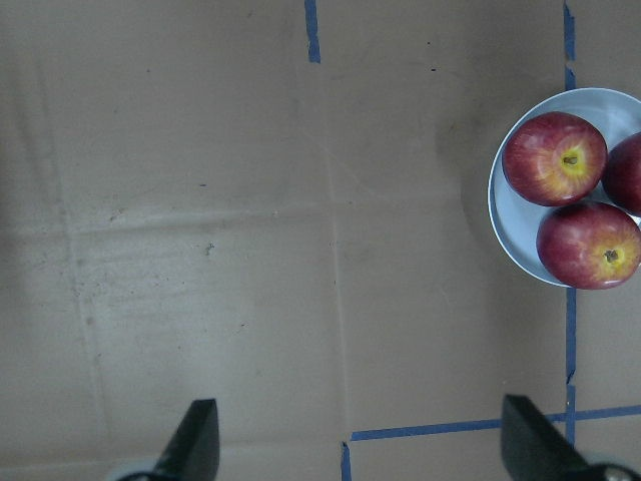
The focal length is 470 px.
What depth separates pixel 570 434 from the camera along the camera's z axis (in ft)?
1.580

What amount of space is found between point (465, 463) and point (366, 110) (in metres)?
0.372

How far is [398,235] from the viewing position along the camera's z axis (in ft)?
1.467

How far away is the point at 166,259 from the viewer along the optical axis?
44.6 centimetres

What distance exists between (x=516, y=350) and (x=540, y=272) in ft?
0.282

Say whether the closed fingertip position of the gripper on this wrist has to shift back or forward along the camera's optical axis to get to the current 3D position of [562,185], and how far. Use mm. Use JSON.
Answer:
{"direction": "forward", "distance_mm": 212}

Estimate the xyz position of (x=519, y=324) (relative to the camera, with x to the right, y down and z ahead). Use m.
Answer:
(0.197, 0.082, 0.463)

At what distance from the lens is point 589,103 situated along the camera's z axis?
42.2 centimetres

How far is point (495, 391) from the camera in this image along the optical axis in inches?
18.60

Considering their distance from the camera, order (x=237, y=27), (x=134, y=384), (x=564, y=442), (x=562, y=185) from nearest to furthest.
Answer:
(x=564, y=442)
(x=562, y=185)
(x=237, y=27)
(x=134, y=384)

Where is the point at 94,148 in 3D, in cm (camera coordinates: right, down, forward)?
(-21.0, -8.6, 42.9)

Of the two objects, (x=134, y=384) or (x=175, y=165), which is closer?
(x=175, y=165)

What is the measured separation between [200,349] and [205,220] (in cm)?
12.8

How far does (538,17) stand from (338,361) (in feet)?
1.221

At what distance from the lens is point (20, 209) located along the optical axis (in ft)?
1.430

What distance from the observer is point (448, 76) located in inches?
16.77

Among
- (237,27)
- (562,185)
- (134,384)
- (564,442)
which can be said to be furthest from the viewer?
(134,384)

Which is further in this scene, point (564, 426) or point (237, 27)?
point (564, 426)

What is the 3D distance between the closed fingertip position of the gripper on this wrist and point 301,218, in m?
0.295

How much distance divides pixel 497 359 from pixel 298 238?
0.233m

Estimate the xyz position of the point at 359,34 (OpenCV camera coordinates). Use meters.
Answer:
(0.034, -0.187, 0.419)

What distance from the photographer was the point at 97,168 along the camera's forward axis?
43.2 centimetres

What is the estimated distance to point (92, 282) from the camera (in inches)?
17.61

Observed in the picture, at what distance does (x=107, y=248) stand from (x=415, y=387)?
331 mm

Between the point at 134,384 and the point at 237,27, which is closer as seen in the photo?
the point at 237,27

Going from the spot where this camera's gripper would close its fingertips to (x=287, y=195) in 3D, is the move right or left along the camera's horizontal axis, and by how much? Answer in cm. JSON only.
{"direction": "left", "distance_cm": 4.4}

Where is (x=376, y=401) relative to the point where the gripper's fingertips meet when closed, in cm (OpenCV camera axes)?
(4.3, 10.4, 31.1)
